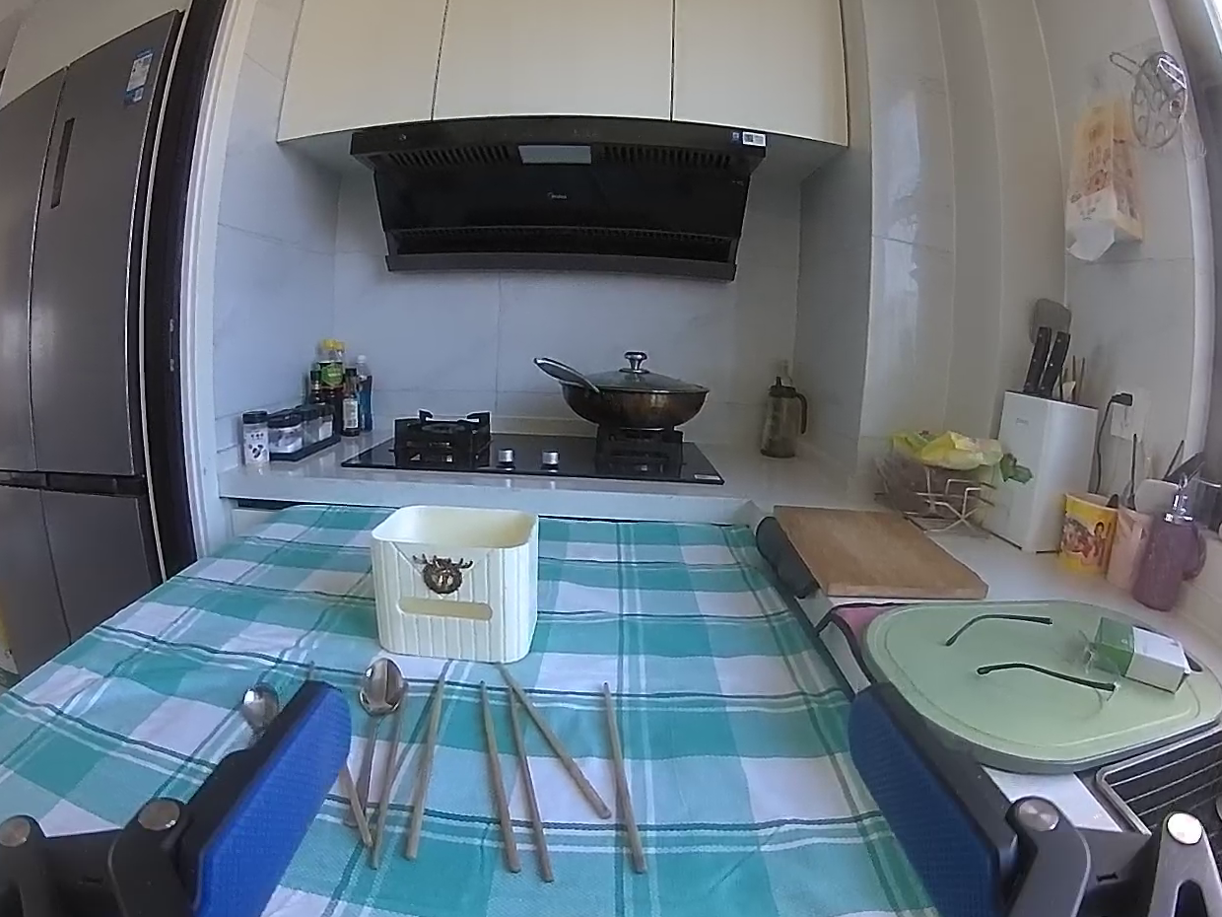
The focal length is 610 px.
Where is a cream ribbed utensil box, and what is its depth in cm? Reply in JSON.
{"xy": [450, 572], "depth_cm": 56.6}
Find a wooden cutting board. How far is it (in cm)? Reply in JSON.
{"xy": [855, 554], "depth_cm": 71.3}
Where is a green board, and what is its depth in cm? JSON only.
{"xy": [1020, 719], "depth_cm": 35.9}
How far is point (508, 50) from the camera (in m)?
1.006
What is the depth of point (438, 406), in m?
1.590
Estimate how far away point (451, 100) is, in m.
1.039
